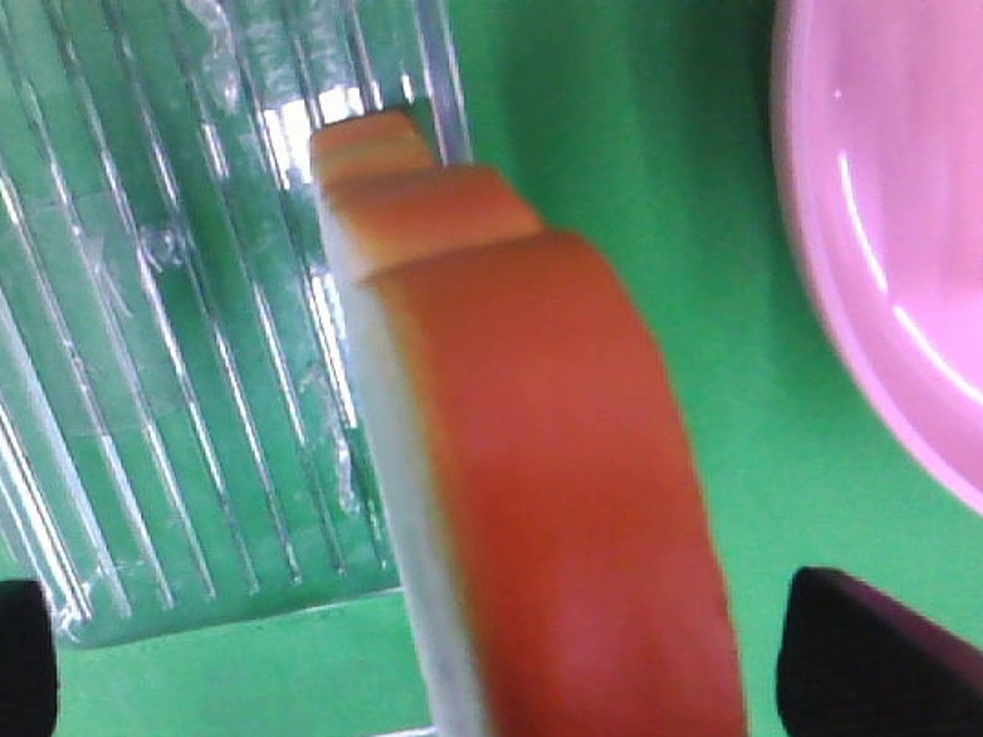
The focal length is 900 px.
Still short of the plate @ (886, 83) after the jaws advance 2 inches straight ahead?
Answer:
Yes
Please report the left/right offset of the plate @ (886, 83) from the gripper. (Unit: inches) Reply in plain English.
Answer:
From here, 3.5 inches to the right.
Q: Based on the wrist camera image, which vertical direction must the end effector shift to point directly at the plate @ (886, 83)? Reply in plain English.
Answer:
Shift up, then it points at the plate @ (886, 83).
